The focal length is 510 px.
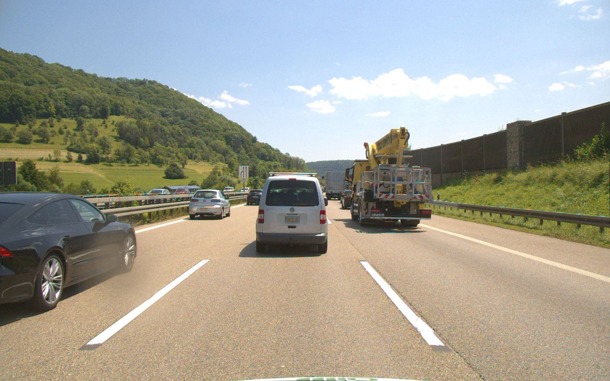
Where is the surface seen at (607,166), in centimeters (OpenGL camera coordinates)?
(1349, 91, -2325)

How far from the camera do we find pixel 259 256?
11480 millimetres

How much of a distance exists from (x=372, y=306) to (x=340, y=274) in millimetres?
2455

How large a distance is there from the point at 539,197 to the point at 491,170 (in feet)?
49.3

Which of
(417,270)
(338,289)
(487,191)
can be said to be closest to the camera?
(338,289)

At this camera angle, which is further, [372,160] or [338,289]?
[372,160]

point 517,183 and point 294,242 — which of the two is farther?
point 517,183

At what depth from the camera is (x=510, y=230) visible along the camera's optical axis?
19208 mm

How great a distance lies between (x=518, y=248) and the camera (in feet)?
44.4

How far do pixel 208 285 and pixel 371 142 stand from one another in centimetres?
1851

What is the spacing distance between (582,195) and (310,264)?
58.7ft

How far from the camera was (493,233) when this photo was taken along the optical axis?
1793 centimetres

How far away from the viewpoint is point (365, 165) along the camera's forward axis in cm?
2563

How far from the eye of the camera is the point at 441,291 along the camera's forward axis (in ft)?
25.4

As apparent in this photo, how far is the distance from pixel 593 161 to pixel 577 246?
44.7 feet

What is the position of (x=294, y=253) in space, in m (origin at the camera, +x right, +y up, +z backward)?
(-0.36, -1.50, -12.16)

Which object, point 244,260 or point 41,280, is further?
point 244,260

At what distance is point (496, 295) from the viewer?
24.3 feet

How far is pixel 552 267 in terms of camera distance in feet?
33.1

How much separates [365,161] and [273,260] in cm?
1608

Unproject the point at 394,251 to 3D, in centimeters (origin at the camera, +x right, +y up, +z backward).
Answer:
(206, -151, -1260)

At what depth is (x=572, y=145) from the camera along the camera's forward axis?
97.4 feet

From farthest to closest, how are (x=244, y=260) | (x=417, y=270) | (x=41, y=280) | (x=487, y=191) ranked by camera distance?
(x=487, y=191), (x=244, y=260), (x=417, y=270), (x=41, y=280)
